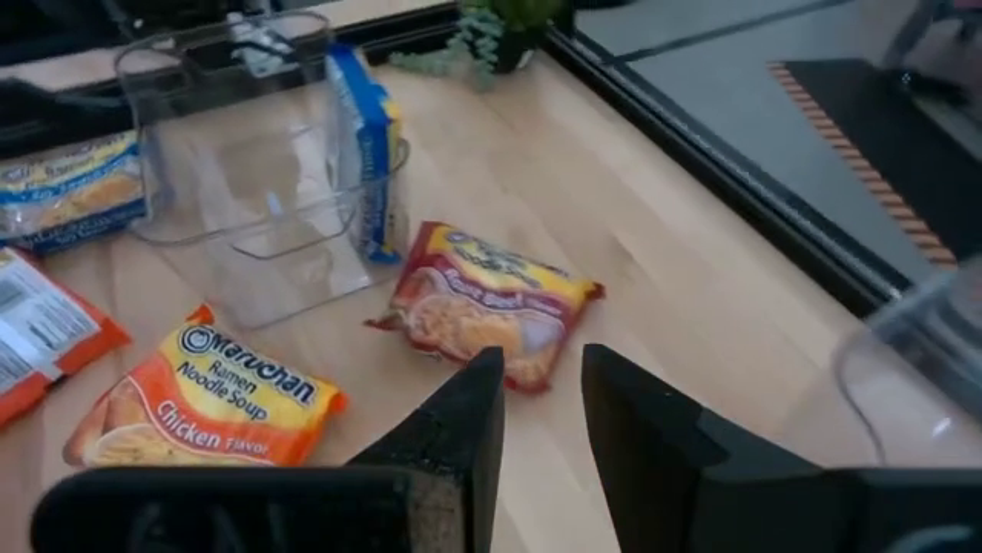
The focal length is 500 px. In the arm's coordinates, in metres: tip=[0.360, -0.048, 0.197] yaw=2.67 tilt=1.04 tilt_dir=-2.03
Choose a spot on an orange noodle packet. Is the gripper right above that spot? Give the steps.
Orange noodle packet: pixel (59, 332)
Where the gripper would land: (519, 551)
Gap right in the image ≈ -0.299 m
Gap up in the image ≈ 0.120 m
Image right, in the arm's axes = (cos(yaw), sin(yaw)) = (cos(2.67), sin(2.67)) = (-0.891, 0.454)
Image up, in the arm's axes = (-sin(yaw), cos(yaw)) = (-0.454, -0.891)
Move = gap right * image right + gap up * image up = -0.299 * (-0.891, 0.454) + 0.120 * (-0.454, -0.891) = (0.212, -0.243) m
Target = tip + move = (0.360, -0.048) + (0.212, -0.243) = (0.572, -0.291) m
Length of the move = sqrt(0.212^2 + (-0.243)^2) = 0.322 m
Lined up (within 0.02 m)? 0.322 >= 0.02, so no
